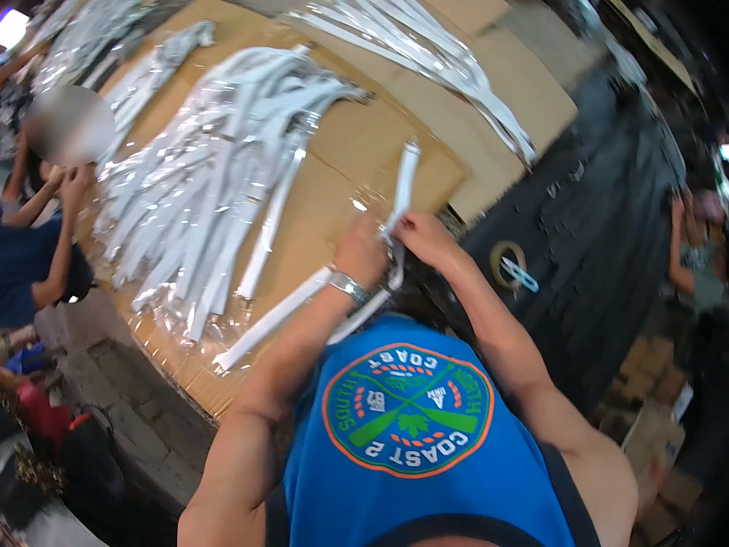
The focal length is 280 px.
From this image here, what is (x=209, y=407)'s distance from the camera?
51.0 centimetres

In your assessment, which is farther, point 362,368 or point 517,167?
point 517,167

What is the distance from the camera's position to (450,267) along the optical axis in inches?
15.13

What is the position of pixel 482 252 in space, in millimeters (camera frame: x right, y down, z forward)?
(272, -50, 605)

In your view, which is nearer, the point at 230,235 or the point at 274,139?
the point at 274,139

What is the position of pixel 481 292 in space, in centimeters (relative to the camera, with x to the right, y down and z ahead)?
(16.4, 2.5, 36.6)

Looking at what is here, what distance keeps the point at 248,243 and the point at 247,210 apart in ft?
0.204

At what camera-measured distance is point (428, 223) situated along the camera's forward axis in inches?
16.63

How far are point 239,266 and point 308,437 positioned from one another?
35.9cm

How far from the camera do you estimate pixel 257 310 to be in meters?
0.504

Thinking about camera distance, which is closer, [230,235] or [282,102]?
[282,102]

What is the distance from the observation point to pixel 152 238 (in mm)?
433

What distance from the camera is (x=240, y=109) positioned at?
36.4 cm

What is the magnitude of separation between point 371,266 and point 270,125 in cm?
28.9

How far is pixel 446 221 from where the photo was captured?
1.802 feet

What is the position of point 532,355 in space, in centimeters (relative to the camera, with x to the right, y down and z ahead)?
(23.7, 10.9, 32.7)

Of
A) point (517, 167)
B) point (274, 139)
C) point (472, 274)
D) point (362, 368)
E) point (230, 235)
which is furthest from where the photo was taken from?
point (517, 167)

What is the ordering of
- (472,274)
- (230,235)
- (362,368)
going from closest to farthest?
(362,368) < (472,274) < (230,235)

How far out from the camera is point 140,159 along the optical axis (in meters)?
0.412

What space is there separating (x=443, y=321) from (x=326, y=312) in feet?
1.107

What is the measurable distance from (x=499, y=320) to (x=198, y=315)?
0.532 metres

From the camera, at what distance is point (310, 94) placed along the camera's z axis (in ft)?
1.394

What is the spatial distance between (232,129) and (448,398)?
1.609ft
